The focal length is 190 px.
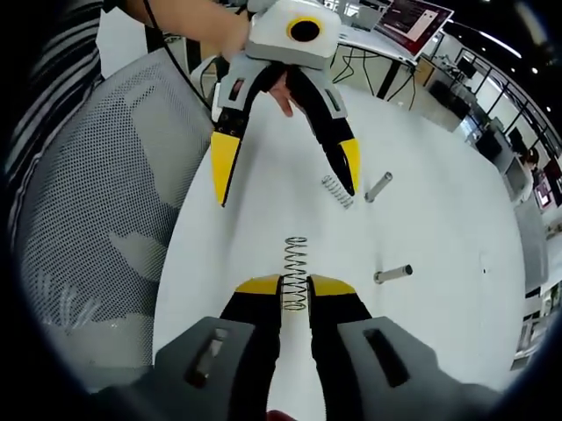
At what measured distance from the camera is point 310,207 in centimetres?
23.9

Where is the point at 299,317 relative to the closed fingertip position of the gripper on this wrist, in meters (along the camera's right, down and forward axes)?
(0.008, 0.059, 0.042)

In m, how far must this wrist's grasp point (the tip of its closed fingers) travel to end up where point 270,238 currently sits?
0.09

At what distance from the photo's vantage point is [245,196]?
233 millimetres

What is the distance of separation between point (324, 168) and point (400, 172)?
166mm

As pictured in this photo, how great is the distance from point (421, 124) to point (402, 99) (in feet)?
7.71

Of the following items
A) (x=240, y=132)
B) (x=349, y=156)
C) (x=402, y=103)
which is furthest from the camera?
(x=402, y=103)

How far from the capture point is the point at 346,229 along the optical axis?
9.05 inches

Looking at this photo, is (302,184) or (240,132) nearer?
(240,132)

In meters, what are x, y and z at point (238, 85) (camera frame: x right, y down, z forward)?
(-0.038, -0.089, 0.118)

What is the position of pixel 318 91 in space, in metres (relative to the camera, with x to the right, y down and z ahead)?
(0.026, -0.097, 0.140)

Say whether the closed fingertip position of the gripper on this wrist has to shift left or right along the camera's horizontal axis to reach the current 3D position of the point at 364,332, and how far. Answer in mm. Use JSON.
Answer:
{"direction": "right", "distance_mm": 24}

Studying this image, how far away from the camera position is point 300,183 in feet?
0.84

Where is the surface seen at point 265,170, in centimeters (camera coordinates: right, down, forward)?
(-3.2, -4.5, 25.9)

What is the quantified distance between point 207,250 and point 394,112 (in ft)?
1.92

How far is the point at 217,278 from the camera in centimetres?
17.6

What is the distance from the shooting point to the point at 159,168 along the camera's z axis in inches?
7.77

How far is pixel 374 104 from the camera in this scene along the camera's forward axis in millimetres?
442

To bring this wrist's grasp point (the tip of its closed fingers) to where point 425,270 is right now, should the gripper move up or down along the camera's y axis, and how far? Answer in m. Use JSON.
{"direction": "down", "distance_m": 0.042}

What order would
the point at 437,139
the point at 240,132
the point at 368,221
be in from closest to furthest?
1. the point at 240,132
2. the point at 368,221
3. the point at 437,139

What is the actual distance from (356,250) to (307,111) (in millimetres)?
169

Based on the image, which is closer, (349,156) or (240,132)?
(240,132)

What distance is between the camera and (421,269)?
21.3 cm

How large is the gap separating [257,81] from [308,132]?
0.20 meters

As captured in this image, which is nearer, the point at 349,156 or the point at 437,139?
the point at 349,156

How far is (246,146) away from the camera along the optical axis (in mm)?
279

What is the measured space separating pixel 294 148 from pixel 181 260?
23.0cm
